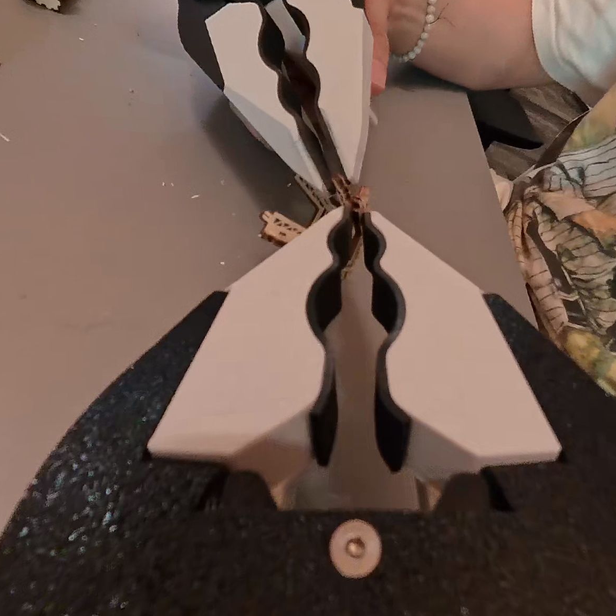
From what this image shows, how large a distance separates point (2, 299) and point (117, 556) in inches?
4.71

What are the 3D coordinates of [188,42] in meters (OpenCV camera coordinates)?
(-0.051, -0.116, 0.178)

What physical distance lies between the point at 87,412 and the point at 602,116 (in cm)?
39.8

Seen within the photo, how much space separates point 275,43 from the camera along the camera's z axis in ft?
0.555

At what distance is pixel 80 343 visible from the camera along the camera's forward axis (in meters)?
0.150

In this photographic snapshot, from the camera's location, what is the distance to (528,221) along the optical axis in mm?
333

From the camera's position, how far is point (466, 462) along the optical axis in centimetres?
6.5

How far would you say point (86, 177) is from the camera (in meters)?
0.178

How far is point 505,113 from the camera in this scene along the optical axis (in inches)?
18.46

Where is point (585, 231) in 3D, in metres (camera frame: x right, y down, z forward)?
(0.216, -0.060, 0.299)

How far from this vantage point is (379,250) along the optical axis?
0.114 metres

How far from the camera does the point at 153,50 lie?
0.227m

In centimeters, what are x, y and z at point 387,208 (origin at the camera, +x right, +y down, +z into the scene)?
(4.8, -6.1, 24.2)

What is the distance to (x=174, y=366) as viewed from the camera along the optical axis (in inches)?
3.30
